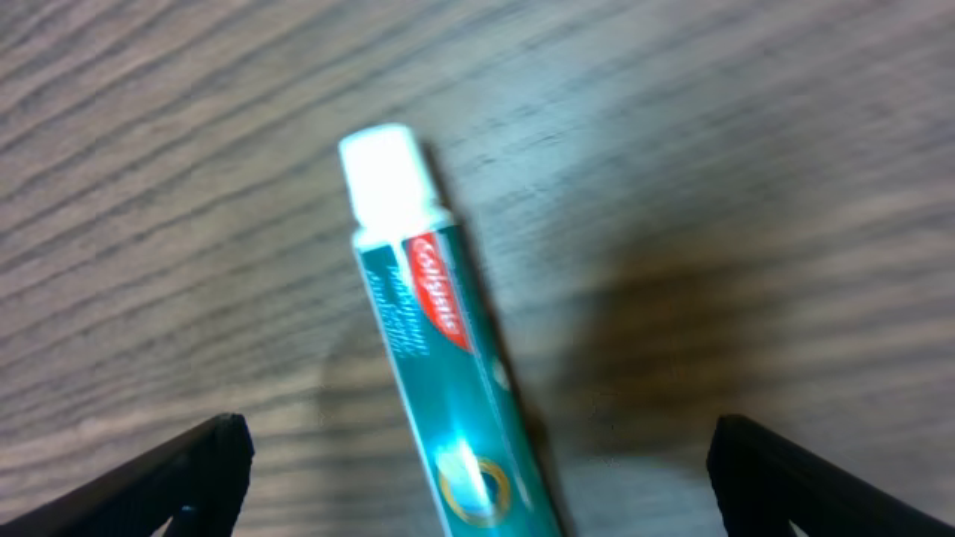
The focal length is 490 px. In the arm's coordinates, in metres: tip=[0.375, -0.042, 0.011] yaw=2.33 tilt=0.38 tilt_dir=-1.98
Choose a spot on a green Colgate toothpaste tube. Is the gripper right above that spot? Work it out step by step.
Green Colgate toothpaste tube: pixel (493, 498)
Going straight down, the gripper lands at: (474, 437)
Offset right in the image ≈ 0.004 m
Offset up in the image ≈ -0.012 m
Image right, in the arm's axes = (cos(yaw), sin(yaw)) = (cos(2.33), sin(2.33)) = (-0.688, 0.725)
Image up, in the arm's axes = (-sin(yaw), cos(yaw)) = (-0.725, -0.688)
Move = offset right · image right + offset up · image up = 0.004 · (-0.688, 0.725) + (-0.012) · (-0.725, -0.688) = (0.006, 0.011) m
Target = tip + move = (0.375, -0.042) + (0.006, 0.011) = (0.381, -0.031) m
Length of the move = √(0.006² + 0.011²) = 0.013 m
Lined up (within 0.02 m)? 0.013 < 0.02, so yes
